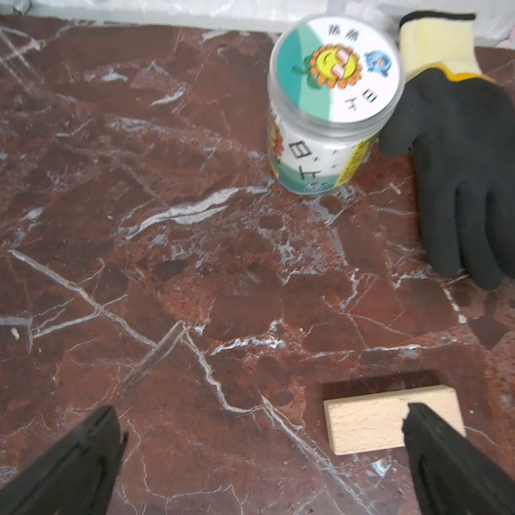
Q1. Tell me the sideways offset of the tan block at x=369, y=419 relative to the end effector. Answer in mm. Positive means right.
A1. 72

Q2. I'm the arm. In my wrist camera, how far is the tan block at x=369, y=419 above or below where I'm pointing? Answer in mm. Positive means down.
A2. 91

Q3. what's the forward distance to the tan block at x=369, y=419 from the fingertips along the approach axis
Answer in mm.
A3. 64

